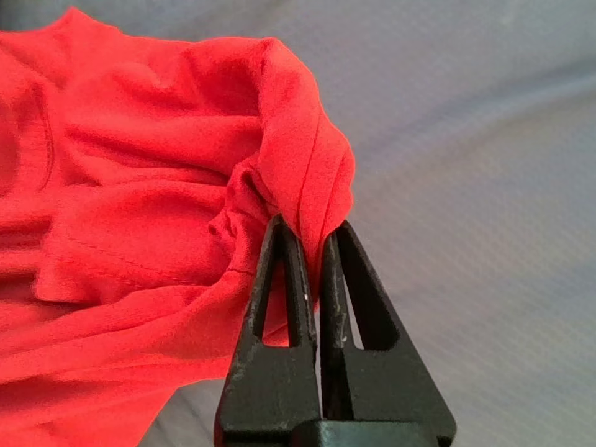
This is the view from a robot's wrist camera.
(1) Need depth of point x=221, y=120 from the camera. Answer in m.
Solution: Looks like 0.160m.
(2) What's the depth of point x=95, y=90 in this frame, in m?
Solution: Roughly 0.171m.
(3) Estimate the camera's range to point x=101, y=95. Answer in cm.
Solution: Close to 17.1cm.
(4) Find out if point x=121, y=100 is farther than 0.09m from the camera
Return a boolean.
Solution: true
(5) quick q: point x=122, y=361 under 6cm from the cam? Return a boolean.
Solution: false
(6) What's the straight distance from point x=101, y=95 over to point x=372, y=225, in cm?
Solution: Looks like 14.5cm.
